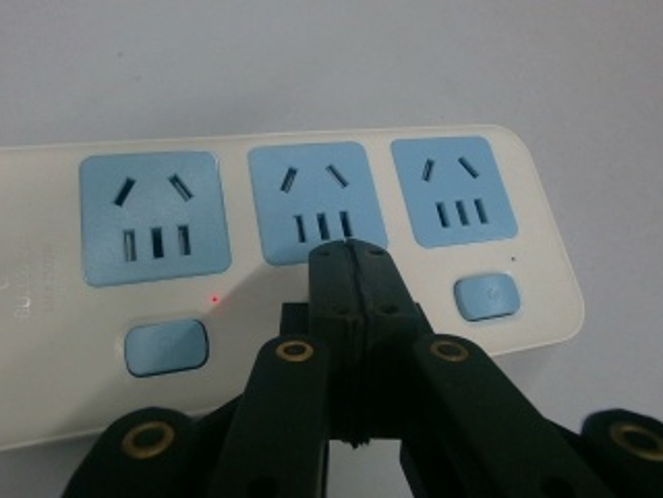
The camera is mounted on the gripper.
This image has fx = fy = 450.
Between the point at 27,364 and the point at 574,295, which is at greater depth?
the point at 574,295
Between the point at 519,465 and the point at 141,96, which is at greater depth?
the point at 141,96
Between the point at 27,129 and the point at 282,386, which is at greater depth?
the point at 27,129
camera to the point at 622,150 distance pls
I need it in centimetres. Round it.
20 centimetres
Find the real distance, not the image one, between the point at 574,295 and the point at 519,465. I need it in centimetres. Round it.
10 centimetres
Let me check the distance from the point at 27,129 to the point at 622,150. I need it in centimetres. Round it.
23 centimetres
